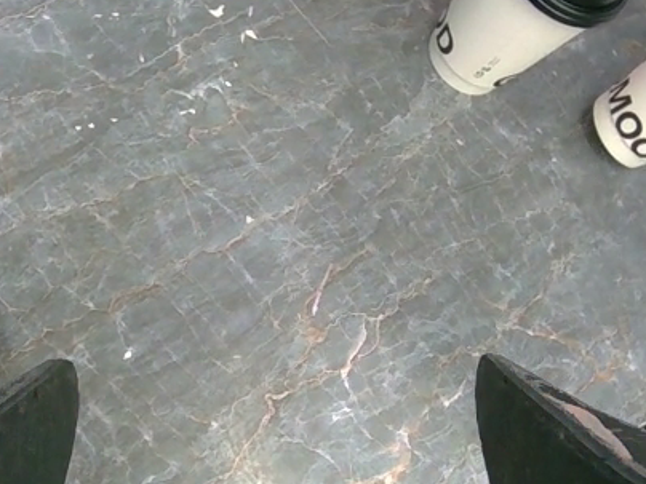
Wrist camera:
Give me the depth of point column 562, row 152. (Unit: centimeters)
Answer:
It's about 52.3 cm away.
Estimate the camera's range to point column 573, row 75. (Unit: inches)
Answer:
Approximately 21.8 in.
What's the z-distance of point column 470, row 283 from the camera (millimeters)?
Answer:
About 451 mm.
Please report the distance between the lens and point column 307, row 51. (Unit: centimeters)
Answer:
Somewhere near 46.4 cm.
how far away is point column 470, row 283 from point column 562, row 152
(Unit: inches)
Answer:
It's about 5.6 in.
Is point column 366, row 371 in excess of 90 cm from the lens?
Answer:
No.
